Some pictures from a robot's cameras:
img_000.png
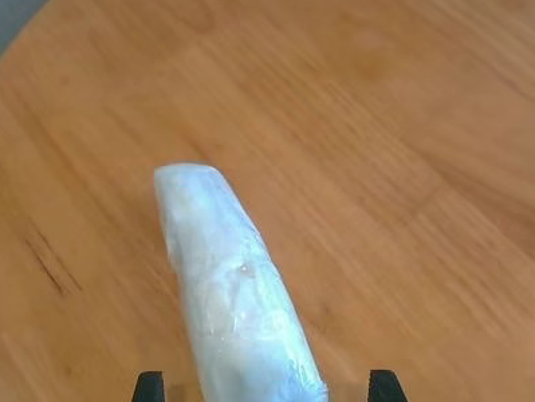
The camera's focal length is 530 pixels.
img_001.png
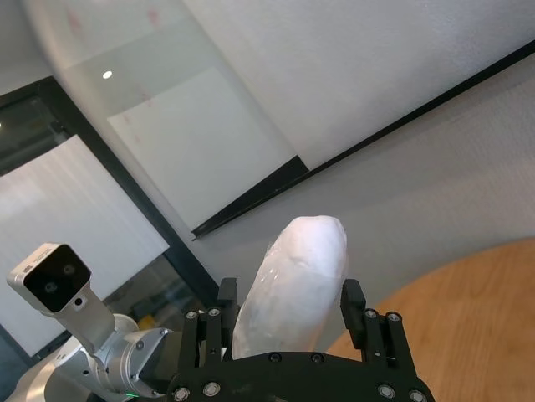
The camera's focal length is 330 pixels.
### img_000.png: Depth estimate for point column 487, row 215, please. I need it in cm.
About 27.7 centimeters

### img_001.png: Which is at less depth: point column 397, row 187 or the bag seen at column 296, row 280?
The bag seen at column 296, row 280

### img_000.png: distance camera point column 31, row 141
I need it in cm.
About 29.4 centimeters

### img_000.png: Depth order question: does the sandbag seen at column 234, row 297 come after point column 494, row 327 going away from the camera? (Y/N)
N

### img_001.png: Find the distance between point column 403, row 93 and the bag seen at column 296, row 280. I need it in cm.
About 41.5 centimeters

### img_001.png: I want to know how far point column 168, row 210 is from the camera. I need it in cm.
About 212.1 centimeters

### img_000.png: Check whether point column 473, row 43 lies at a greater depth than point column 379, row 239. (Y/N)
Y

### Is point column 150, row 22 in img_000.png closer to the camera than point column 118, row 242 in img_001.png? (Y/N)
Y

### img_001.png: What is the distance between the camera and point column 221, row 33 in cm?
About 65.5 centimeters

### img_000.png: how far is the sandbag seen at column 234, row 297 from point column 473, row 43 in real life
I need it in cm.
About 22.9 centimeters

